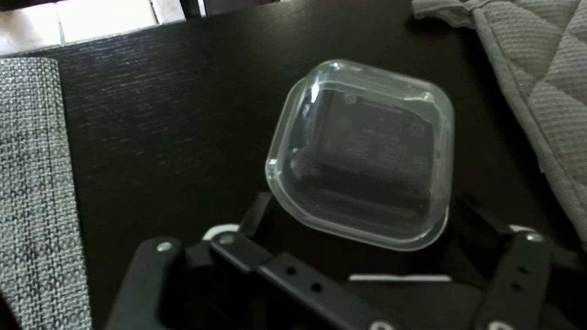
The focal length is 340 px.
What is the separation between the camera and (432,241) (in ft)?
0.508

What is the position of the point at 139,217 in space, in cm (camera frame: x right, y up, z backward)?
(-7.2, -2.4, -15.5)

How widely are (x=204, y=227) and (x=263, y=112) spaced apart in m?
0.070

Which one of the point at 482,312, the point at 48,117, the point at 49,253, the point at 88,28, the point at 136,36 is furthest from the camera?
the point at 88,28

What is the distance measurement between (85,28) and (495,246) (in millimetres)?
1387

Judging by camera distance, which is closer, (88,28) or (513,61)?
(513,61)

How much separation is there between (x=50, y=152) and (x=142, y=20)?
1.219 meters

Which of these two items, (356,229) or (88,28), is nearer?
(356,229)

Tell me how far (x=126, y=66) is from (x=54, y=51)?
0.134ft

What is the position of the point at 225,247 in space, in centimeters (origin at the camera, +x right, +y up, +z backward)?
(-2.3, -2.7, -11.0)

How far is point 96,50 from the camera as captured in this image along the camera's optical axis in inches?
7.58

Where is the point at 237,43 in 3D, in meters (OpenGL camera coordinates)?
(-0.035, 0.075, -0.206)

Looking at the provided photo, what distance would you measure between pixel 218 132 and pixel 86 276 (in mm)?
88

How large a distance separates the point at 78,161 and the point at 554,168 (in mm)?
243

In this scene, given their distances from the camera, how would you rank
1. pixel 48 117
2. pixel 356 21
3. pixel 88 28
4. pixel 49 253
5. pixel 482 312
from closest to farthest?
pixel 482 312 → pixel 49 253 → pixel 48 117 → pixel 356 21 → pixel 88 28

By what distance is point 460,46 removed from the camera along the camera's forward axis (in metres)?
0.222

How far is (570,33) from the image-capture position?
22.2cm

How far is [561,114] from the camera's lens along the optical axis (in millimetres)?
191

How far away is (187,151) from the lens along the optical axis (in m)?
0.172

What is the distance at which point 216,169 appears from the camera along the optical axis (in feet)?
0.555

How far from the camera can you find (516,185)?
0.182m

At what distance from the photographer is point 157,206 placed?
0.158 m

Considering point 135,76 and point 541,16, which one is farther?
point 541,16
